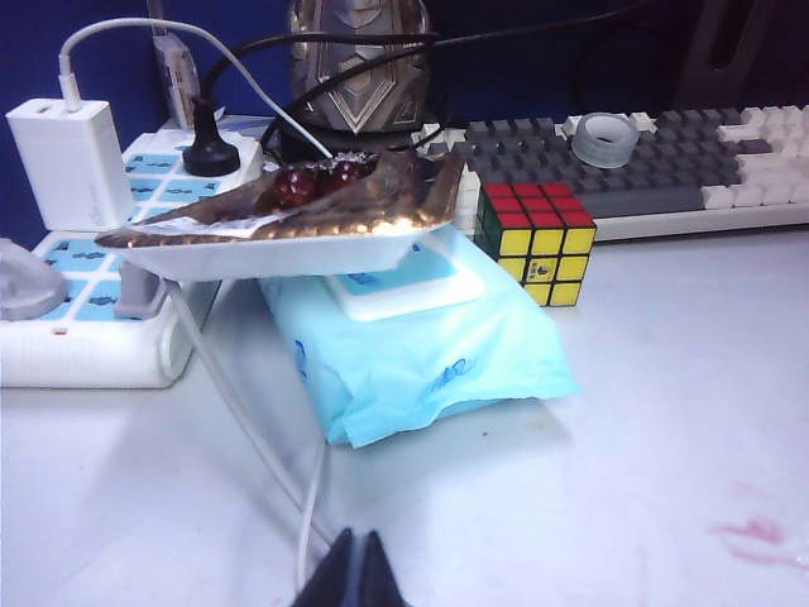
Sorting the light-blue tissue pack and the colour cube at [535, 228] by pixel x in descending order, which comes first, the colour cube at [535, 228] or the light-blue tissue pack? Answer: the colour cube
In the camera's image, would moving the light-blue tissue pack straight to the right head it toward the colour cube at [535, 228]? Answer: yes
